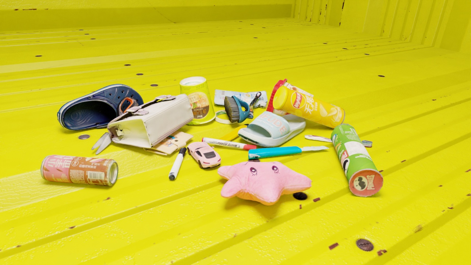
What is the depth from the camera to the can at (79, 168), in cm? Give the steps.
Edges: (40, 167), (118, 173)
Actual size parallel to the image plane: about 16.7 cm
Size in pixels = sqrt((118 - 40)^2 + (173 - 167)^2) = 78 px
Focal length: about 340 px
Depth = focal length * actual size / size in pixels = 340 * 16.7 / 78 = 72.8 cm
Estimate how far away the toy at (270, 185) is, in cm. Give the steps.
Edges: (224, 184), (311, 186)
Actual size parallel to the image plane: about 18.1 cm
Size in pixels = sqrt((311 - 224)^2 + (186 - 184)^2) = 87 px
Depth = focal length * actual size / size in pixels = 340 * 18.1 / 87 = 70.7 cm
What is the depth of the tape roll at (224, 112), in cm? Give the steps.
Edges: (215, 112), (236, 122)
Actual size parallel to the image plane: about 7.2 cm
Size in pixels = sqrt((236 - 215)^2 + (122 - 112)^2) = 23 px
Depth = focal length * actual size / size in pixels = 340 * 7.2 / 23 = 106.4 cm
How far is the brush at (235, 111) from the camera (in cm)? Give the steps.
Edges: (234, 95), (234, 122)
Actual size parallel to the image plane: about 8.3 cm
Size in pixels = 122 - 95 = 27 px
Depth = focal length * actual size / size in pixels = 340 * 8.3 / 27 = 104.5 cm
